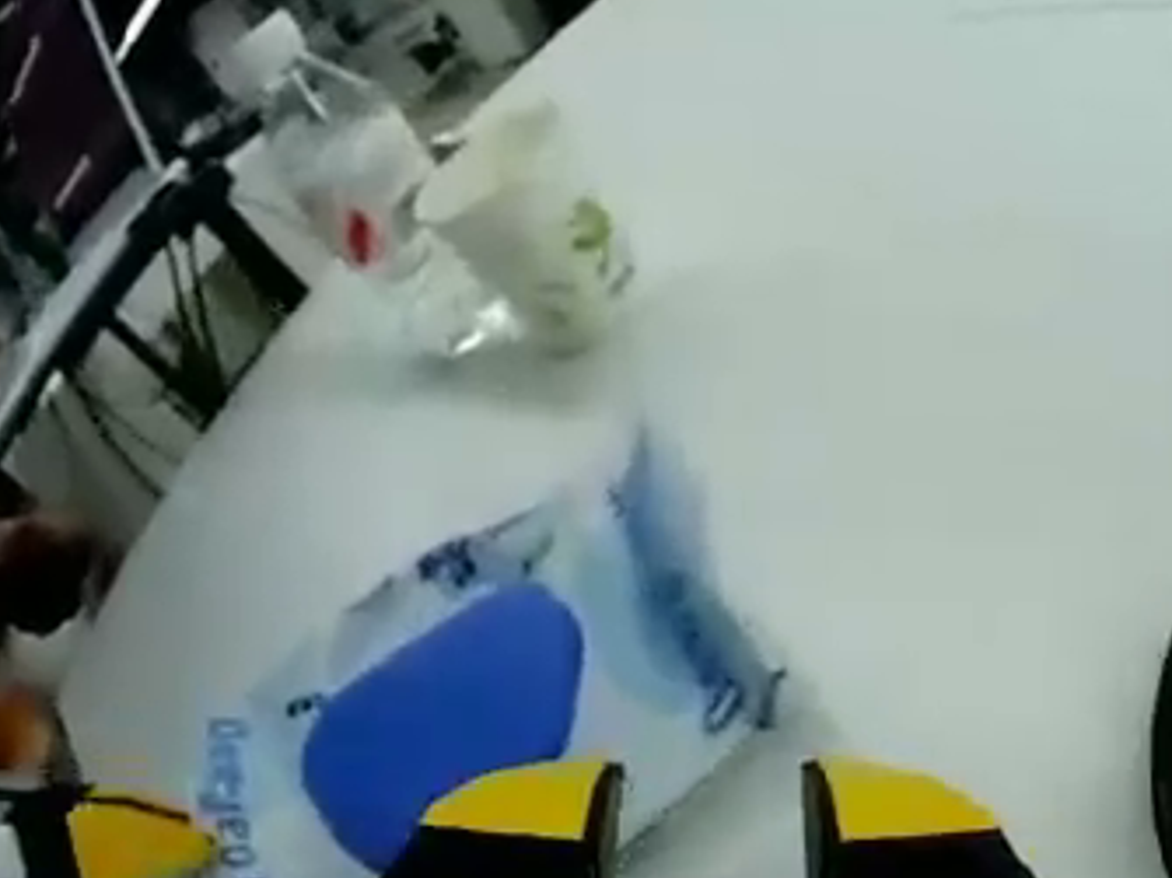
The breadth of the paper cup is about 4.9 cm.
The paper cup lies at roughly 23.6 cm from the camera.
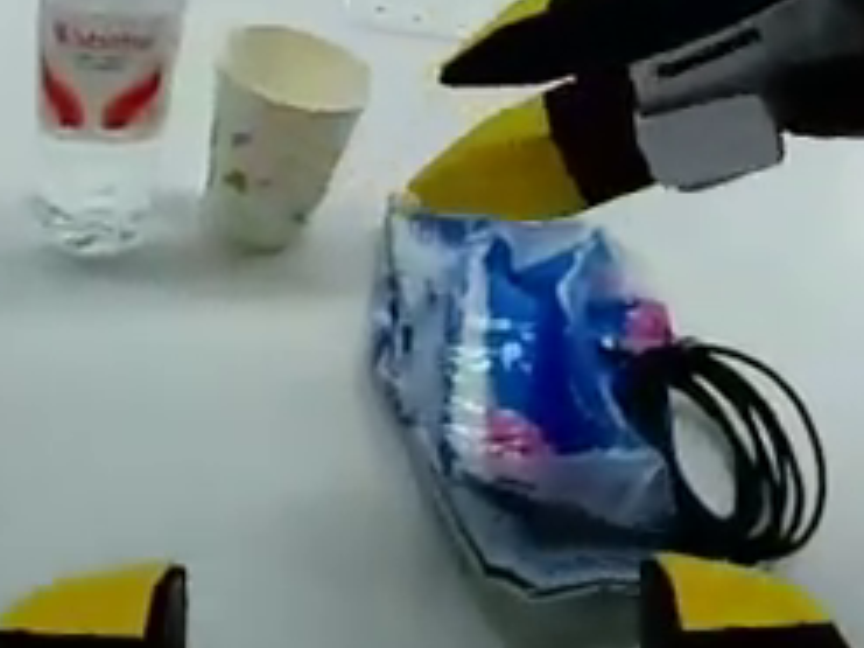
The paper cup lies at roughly 30.0 cm from the camera.
